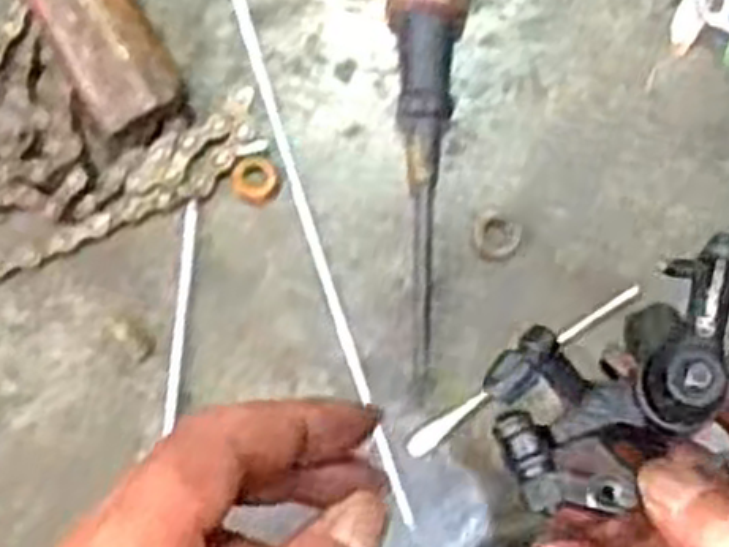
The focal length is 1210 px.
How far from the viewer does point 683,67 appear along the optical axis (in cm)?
46.0

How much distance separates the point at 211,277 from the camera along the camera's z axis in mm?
455

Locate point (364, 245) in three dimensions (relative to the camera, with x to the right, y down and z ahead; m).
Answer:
(0.002, -0.010, 0.456)

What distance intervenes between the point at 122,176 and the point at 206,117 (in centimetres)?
3.6

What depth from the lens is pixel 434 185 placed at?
0.451m

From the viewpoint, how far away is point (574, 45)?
46.3 cm

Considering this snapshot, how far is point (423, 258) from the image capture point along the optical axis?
45.3 centimetres

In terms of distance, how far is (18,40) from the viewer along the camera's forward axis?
44.9cm

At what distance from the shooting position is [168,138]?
17.75 inches

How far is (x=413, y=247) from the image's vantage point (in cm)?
45.4

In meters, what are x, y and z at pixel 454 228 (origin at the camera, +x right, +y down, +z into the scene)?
(0.035, -0.017, 0.457)

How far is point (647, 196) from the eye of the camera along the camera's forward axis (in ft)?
1.509

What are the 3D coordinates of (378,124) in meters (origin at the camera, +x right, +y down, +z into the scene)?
(0.007, -0.055, 0.459)
